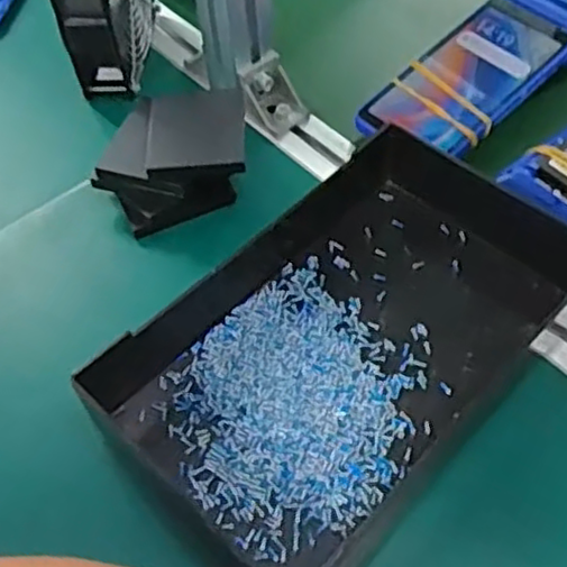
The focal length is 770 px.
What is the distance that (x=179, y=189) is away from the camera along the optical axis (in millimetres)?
498

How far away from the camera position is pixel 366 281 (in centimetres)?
47.3

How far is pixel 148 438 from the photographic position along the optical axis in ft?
1.385

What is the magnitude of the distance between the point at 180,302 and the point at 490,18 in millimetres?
344

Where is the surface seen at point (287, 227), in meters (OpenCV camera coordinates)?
(0.003, -0.034, 0.469)

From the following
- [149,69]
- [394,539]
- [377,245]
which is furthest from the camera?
[149,69]

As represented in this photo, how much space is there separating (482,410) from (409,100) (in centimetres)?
23.8

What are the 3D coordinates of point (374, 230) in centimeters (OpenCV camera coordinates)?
(5.9, -3.4, 49.8)

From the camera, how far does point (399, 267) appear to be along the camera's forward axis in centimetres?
48.0

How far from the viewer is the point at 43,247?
51.5 cm

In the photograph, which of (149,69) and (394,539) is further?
(149,69)

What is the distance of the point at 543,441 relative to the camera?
419 millimetres

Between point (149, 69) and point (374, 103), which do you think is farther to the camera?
point (149, 69)

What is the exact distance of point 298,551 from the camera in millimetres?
383

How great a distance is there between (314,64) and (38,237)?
0.417 meters

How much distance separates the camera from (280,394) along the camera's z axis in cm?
43.0

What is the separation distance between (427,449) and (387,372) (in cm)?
5.0

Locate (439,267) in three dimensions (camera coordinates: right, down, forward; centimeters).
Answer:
(9.8, -1.0, 48.1)

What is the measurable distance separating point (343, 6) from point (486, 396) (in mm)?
539

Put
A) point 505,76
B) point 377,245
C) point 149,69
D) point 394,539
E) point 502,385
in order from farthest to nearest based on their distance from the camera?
point 149,69 > point 505,76 > point 377,245 > point 502,385 > point 394,539

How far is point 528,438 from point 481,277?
0.105m

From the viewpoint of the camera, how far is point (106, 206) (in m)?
0.531

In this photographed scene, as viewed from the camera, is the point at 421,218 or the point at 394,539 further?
the point at 421,218
